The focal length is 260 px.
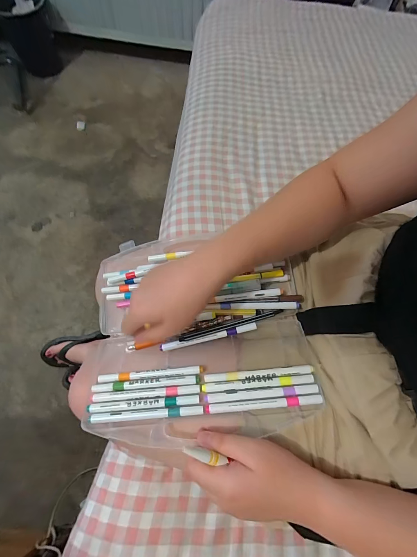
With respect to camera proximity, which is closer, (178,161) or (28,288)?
(178,161)

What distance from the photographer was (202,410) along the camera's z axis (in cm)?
29.9

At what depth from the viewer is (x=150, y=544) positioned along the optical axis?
0.308 m

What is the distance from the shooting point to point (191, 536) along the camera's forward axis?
0.320m

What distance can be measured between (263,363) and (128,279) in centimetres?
22.1

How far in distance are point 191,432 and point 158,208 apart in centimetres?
90.3

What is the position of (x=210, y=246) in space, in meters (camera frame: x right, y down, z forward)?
(0.002, -0.032, 0.263)

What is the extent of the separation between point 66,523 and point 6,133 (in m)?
1.476

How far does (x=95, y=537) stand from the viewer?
0.313 metres

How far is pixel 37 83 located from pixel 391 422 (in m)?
1.857

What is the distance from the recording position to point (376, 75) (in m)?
0.797

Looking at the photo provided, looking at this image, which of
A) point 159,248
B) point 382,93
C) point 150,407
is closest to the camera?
point 150,407

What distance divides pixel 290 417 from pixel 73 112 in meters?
1.408

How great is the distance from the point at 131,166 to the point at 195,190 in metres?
0.676

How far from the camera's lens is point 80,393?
1.144ft

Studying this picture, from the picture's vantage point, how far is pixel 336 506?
0.235 meters

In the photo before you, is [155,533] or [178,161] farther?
[178,161]

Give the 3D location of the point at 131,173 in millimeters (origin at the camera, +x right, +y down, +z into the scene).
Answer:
(-330, -446, 1092)

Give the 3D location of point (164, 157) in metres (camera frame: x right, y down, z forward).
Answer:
(-0.202, -0.551, 1.168)

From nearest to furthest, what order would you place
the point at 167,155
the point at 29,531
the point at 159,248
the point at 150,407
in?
1. the point at 150,407
2. the point at 159,248
3. the point at 29,531
4. the point at 167,155

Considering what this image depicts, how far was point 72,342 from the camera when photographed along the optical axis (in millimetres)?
740

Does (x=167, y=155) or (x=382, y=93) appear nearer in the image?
(x=382, y=93)

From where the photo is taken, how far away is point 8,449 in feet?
2.262
